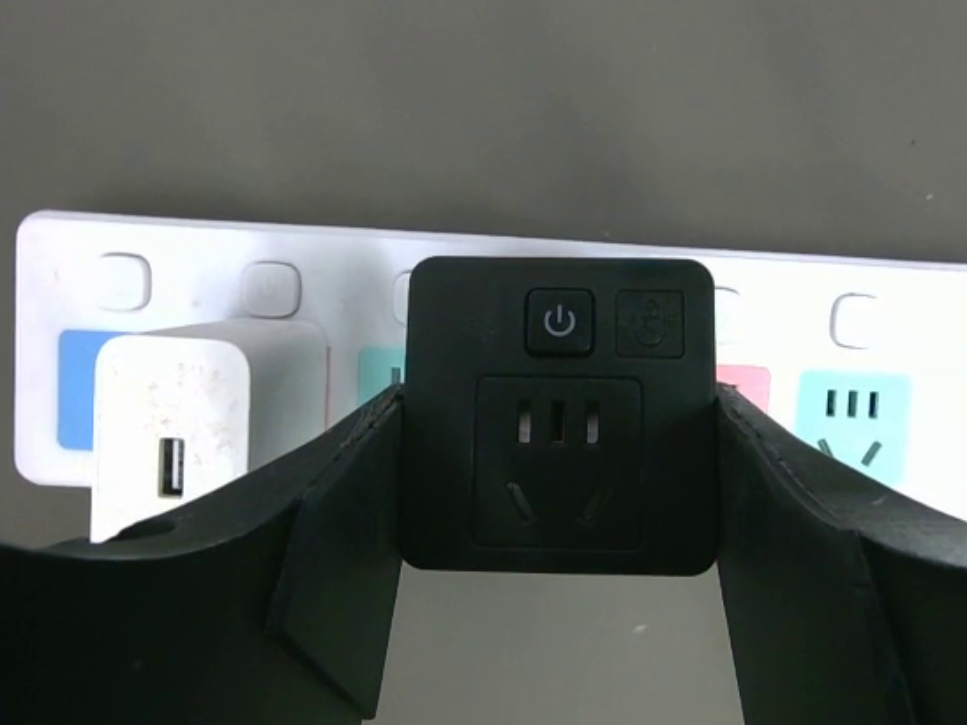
If something is placed just right of the white power strip in the picture, is it on the side of the white power strip that faces the white USB charger? no
If a tape measure were stretched from the white power strip to the white USB charger, which way would it unroll in the image, right or left? left
